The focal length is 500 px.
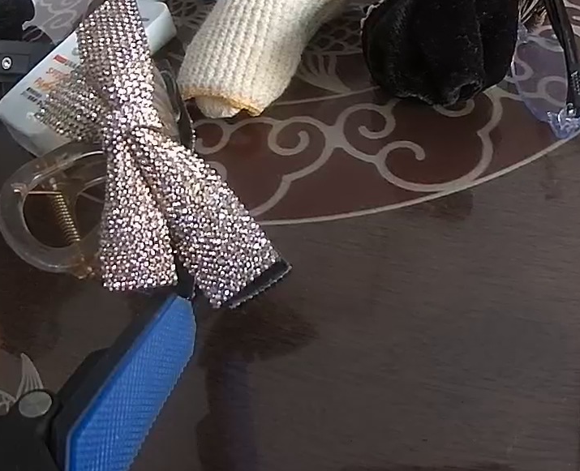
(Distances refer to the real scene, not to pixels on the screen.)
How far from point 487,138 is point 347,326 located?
0.08 meters

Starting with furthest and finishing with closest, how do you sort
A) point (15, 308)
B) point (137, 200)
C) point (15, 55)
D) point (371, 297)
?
1. point (15, 55)
2. point (15, 308)
3. point (371, 297)
4. point (137, 200)

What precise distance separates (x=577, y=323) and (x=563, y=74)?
4.05 inches

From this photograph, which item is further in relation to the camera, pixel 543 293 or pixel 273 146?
pixel 273 146

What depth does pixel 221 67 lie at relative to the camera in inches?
6.85

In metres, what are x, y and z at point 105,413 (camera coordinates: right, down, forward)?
(-0.033, 0.031, 0.080)

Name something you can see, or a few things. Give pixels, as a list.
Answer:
- sunscreen bottle (48, 84)

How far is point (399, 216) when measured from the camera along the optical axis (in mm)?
152

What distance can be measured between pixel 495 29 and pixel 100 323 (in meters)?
0.15

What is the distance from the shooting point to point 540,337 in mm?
122

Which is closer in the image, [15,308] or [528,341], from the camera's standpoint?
[528,341]

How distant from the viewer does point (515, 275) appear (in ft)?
0.44

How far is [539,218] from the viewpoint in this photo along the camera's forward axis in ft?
0.46

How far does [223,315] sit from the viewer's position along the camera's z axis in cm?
14.8

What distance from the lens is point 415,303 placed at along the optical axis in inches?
5.36

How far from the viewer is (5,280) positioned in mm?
172

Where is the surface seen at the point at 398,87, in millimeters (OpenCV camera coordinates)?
(33, -46, 150)

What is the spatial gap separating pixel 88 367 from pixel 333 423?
6.4cm
